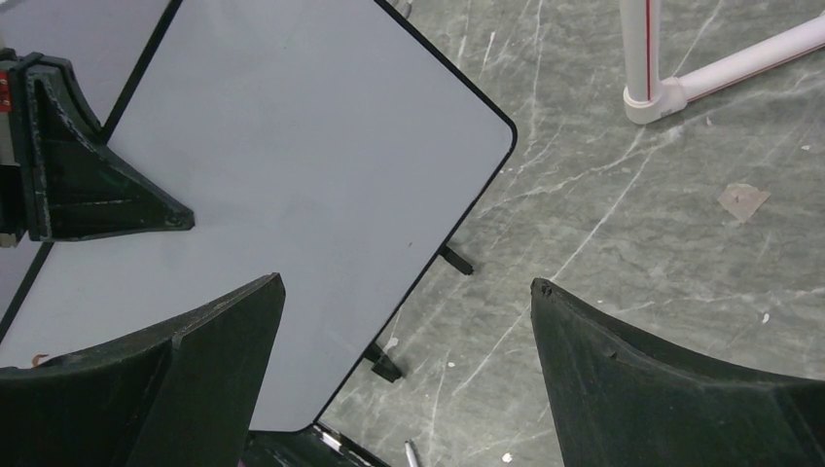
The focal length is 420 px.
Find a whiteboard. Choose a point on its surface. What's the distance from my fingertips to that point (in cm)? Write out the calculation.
Where the fingertips would meet: at (403, 284), depth: about 14.9 cm
Whiteboard: at (304, 125), depth: about 30.9 cm
Ahead = object depth - fingertip depth = 30.9 - 14.9 = 16.0 cm
Right of the fingertips: about -7.9 cm
Down from the fingertips: about -9.6 cm
Distance = sqrt(ahead^2 + right^2 + down^2) = sqrt(16.0^2 + (-7.9)^2 + (-9.6)^2) = 20.3 cm
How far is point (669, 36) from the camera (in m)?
0.440
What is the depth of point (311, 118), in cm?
30.8
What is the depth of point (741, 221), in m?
0.375
